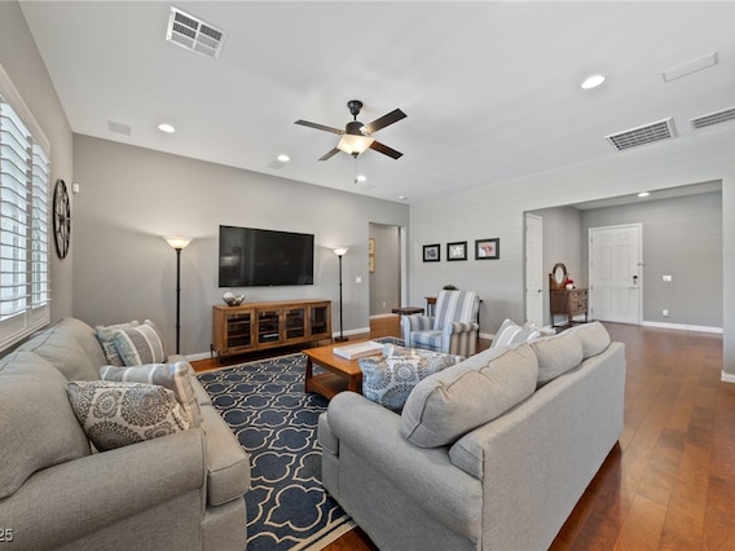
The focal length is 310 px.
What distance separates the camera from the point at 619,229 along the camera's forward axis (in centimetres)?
711

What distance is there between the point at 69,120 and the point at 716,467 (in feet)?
19.7

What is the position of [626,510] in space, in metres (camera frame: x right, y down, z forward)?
(1.34, 1.22, 1.68)

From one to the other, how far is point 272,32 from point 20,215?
1.92 meters

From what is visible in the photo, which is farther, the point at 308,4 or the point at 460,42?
the point at 460,42

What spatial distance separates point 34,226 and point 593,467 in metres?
3.82

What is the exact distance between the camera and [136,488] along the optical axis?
928 millimetres

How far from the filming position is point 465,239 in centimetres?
599

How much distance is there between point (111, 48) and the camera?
2095mm

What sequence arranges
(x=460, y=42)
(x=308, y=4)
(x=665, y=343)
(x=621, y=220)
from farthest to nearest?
1. (x=621, y=220)
2. (x=665, y=343)
3. (x=460, y=42)
4. (x=308, y=4)

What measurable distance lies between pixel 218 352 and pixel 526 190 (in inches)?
203

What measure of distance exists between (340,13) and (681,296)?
8.00m

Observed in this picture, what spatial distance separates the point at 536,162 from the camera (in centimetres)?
443

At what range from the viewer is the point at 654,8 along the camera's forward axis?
6.28ft

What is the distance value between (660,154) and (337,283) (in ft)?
15.5

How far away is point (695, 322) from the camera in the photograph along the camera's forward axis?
6.25 metres

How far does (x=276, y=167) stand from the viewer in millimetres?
4471

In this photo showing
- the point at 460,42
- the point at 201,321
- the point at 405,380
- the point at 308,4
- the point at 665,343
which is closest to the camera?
the point at 405,380

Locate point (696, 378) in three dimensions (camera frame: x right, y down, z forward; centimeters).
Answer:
(362, 114, 361)

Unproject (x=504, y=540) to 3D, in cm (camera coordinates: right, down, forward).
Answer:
(46, 89, 107)

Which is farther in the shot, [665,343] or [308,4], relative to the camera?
[665,343]

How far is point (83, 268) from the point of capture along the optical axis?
342 cm

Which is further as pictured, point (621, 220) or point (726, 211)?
point (621, 220)
